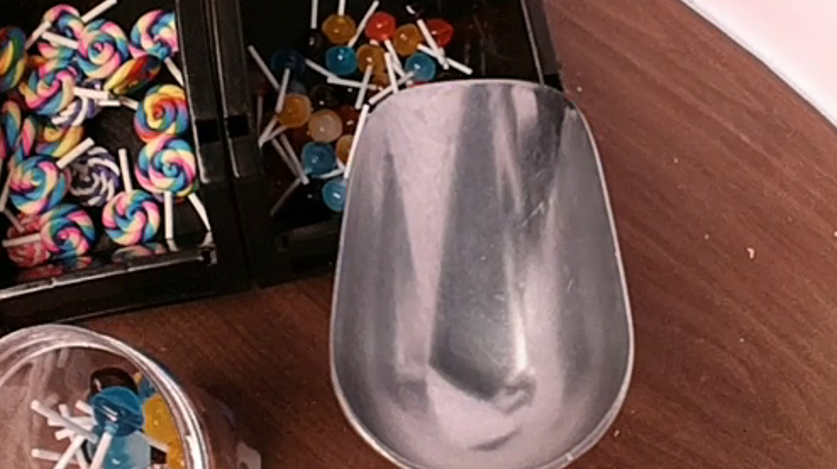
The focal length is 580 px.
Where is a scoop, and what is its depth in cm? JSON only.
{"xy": [485, 329], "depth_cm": 12.3}
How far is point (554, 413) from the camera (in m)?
0.107
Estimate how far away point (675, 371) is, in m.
0.260
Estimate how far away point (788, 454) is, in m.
0.254
